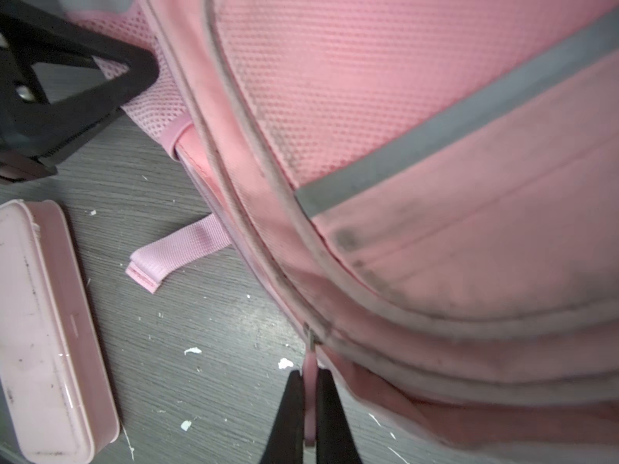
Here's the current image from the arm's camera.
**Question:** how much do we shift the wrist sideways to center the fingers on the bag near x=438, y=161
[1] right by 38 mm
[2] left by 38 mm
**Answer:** 1

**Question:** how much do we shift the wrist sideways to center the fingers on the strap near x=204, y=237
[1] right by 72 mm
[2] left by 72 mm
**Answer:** 2

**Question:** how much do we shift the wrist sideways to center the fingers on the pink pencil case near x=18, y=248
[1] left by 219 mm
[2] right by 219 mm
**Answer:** 1

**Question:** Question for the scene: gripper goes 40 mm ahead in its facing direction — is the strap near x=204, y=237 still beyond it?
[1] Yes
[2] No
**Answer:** 1

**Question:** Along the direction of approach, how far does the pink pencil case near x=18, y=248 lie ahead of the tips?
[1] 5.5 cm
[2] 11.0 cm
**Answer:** 2

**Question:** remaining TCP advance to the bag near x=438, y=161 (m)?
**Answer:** 0.013 m

